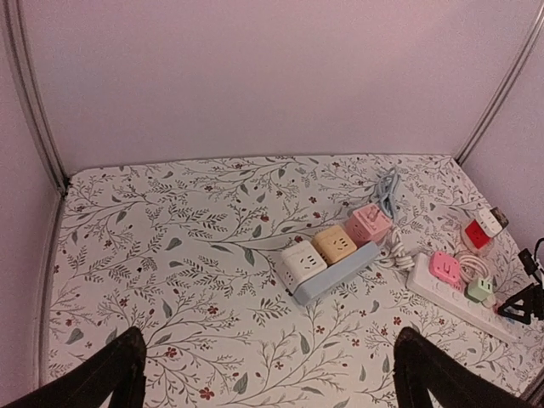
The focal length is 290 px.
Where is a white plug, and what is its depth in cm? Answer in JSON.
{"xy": [303, 261], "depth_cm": 42.7}
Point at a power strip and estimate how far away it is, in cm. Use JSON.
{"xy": [448, 297], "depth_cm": 44.7}
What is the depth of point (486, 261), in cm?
56.7
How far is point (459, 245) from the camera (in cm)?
58.7
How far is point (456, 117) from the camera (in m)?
0.73
